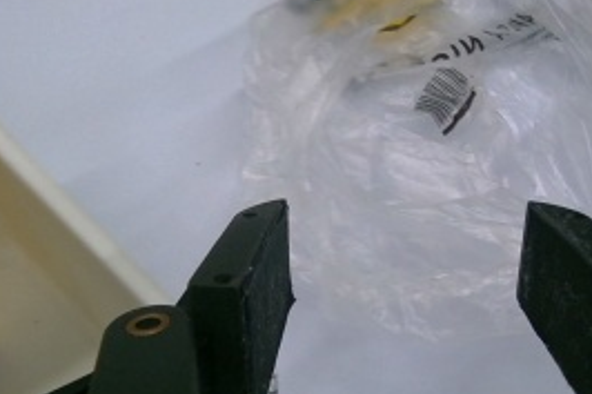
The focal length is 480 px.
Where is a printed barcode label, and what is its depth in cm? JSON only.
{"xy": [444, 99], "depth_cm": 25.6}
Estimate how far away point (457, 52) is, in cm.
28.2
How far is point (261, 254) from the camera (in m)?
0.084
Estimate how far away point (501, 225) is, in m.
0.184
